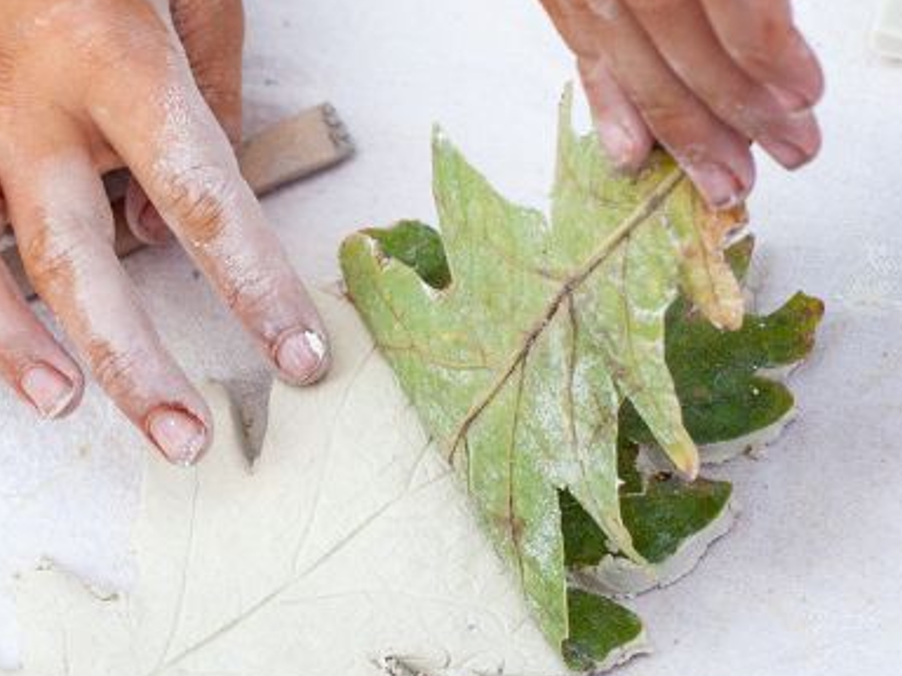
The green oak leaf seen at (x=548, y=348) and the clay leaf impression seen at (x=252, y=630) sit about 84 mm from each other.
